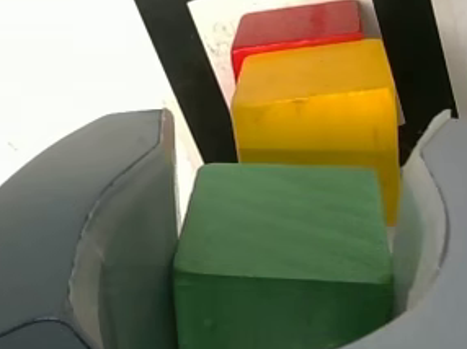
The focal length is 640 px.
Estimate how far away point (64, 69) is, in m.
0.253
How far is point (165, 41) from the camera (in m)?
0.240
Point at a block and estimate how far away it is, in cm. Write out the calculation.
Pixel: (317, 105)
Edges: (236, 136), (398, 131)
Span in pixels = sqrt((398 - 236)^2 + (136 - 131)^2) = 162 px
True span ≈ 4.0 cm
Distance = focal length * true span / span in pixels = 640 * 4.0 / 162 = 15.8 cm
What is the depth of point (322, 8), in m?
0.215
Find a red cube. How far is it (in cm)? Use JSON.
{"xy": [320, 23], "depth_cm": 20.3}
